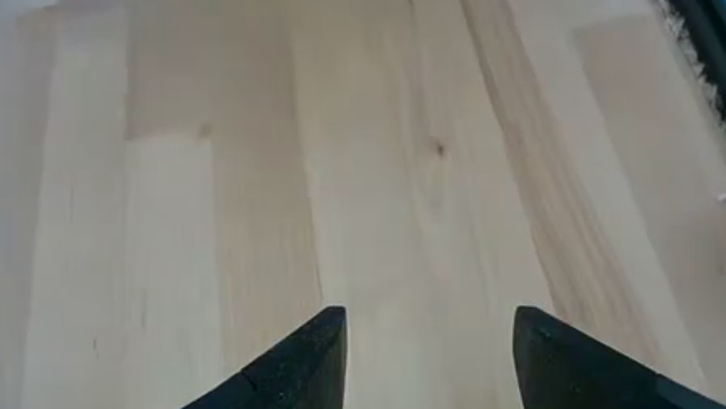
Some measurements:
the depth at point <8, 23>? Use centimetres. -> About 33.4 centimetres from the camera.
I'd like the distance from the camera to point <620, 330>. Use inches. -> 7.9 inches or so.
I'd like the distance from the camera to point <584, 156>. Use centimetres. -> Roughly 23.5 centimetres.
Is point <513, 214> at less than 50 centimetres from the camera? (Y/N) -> Y
